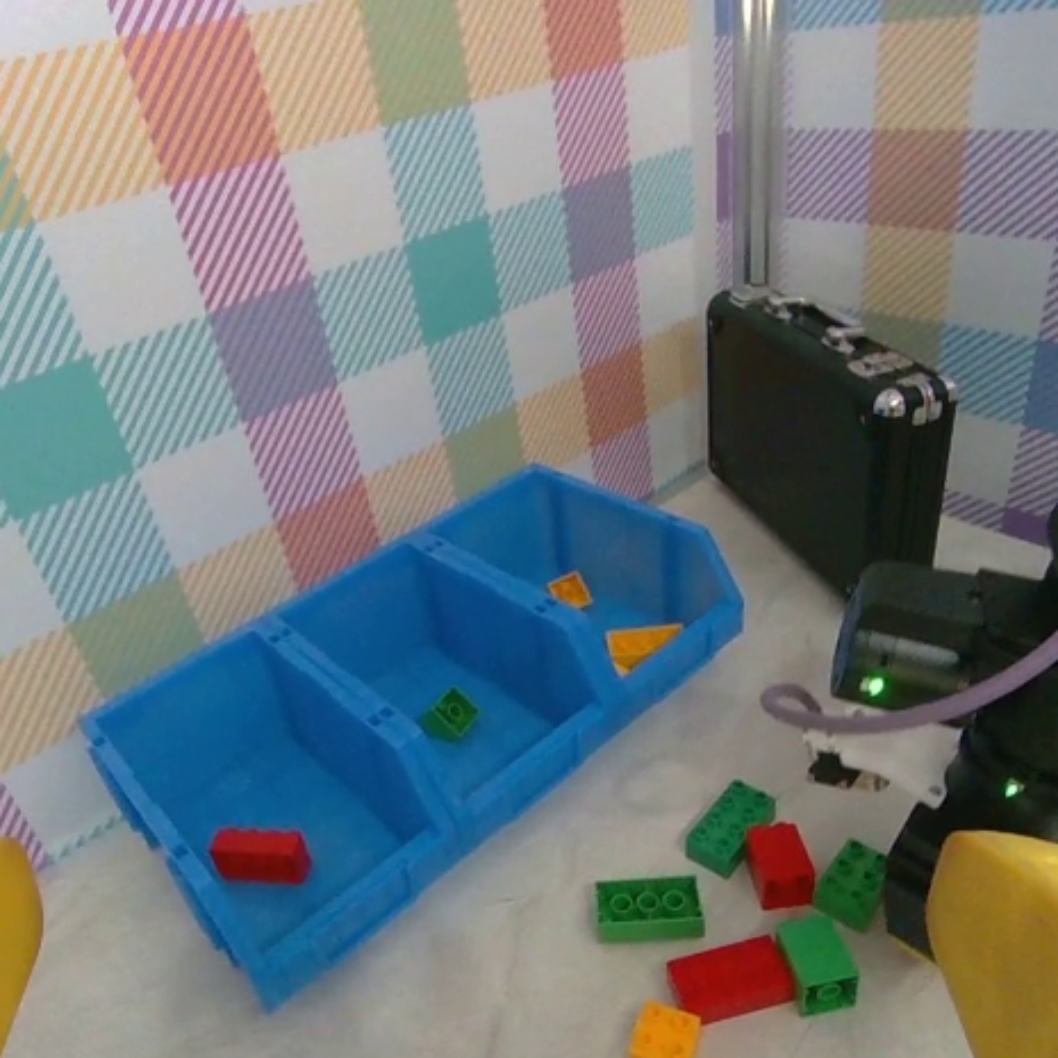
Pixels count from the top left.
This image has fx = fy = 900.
1. Compare the depth of the green brick at [660, 908] and the blue plastic three-part bin; which is closer to the camera?
The green brick.
2. Estimate the actual length of the green brick at [660, 908]. Report lengths in centimetres. A rough figure will do. Spell it out.
Six centimetres.
3. Determine the physical width of the green brick at [660, 908]. Report lengths in centimetres. A rough figure will do. Spell it out.
Four centimetres.
4. How much distance lies between the green brick at [660, 908] and the blue plastic three-part bin at [287, 726], point to point in centimetres? A rough figure will do. Spell it out.
Thirty-three centimetres.
